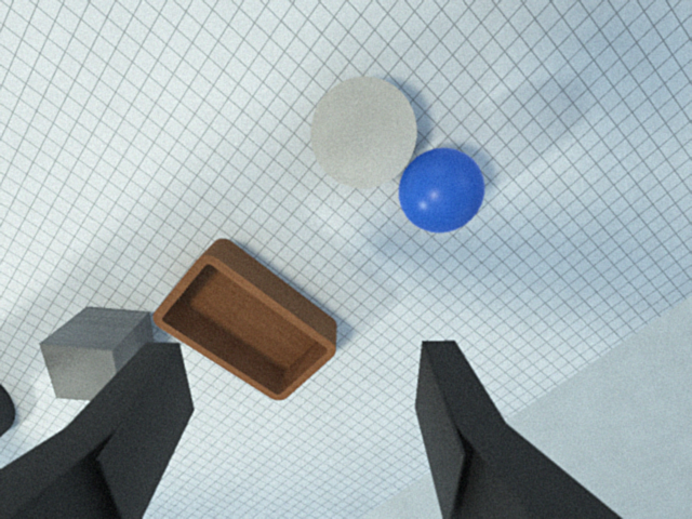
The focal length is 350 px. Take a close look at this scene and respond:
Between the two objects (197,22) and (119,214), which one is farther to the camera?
(119,214)

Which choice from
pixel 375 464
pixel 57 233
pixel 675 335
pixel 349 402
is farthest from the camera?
pixel 675 335

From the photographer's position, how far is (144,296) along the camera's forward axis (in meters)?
0.231

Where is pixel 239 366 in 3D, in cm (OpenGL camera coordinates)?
(-6.9, -6.9, -22.5)

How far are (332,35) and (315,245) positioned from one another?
0.365 feet

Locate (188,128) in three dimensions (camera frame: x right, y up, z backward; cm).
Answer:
(-8.5, 7.1, -18.8)

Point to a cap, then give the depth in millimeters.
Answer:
(363, 132), 166 millimeters

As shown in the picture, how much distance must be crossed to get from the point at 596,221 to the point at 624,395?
1466mm

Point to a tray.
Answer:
(248, 321)

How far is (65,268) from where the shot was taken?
0.223 meters

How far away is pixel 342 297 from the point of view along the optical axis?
231 millimetres

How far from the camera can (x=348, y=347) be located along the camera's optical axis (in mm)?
247

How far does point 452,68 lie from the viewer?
0.177 metres

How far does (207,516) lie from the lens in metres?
0.327

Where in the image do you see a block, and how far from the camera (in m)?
(93, 349), 0.198 m

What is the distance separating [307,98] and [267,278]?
4.09 inches

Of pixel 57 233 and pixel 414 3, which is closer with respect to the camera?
pixel 414 3

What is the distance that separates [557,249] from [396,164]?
4.78 inches

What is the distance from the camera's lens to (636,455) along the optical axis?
140.5cm

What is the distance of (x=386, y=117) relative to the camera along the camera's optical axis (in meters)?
0.164

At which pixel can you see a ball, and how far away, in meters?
[441,190], 0.160 meters
